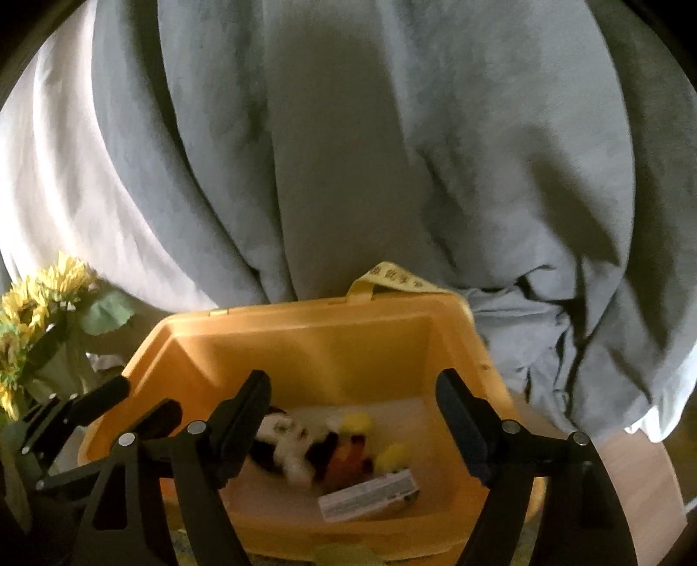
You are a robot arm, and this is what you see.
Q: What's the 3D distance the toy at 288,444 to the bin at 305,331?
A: approximately 101 mm
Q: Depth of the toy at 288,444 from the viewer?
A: approximately 201 mm
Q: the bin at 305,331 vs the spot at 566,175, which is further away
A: the bin at 305,331
